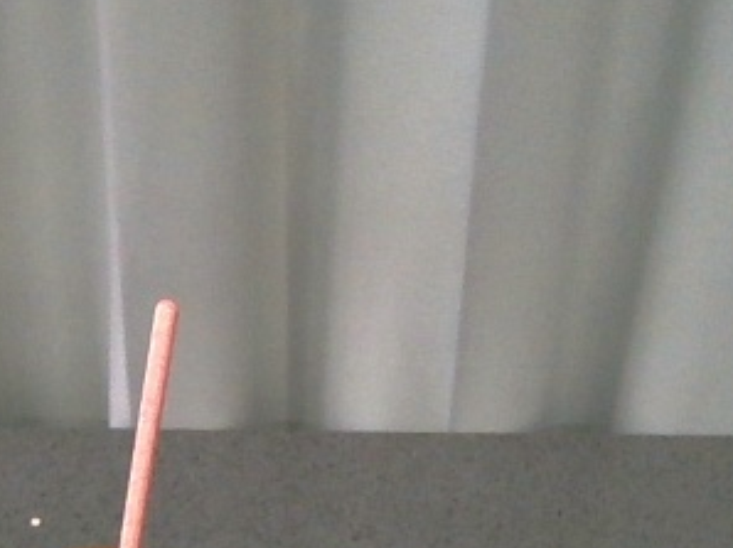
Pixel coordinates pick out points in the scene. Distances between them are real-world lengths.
The estimated distance from the point at column 412, row 6 to the point at column 293, row 101 is 9.0cm.
The estimated distance from the point at column 598, row 320 to the point at column 685, row 170 is 10.9cm.
The estimated distance from the point at column 252, row 337 to the point at column 325, row 202 is 10.0cm.
The camera is separated from the point at column 325, row 202 by 59.7cm.
The camera's distance to the point at column 389, row 455 comes out to 62.2cm.
Seen from the camera, the point at column 252, row 337 lies at a depth of 62.4cm.
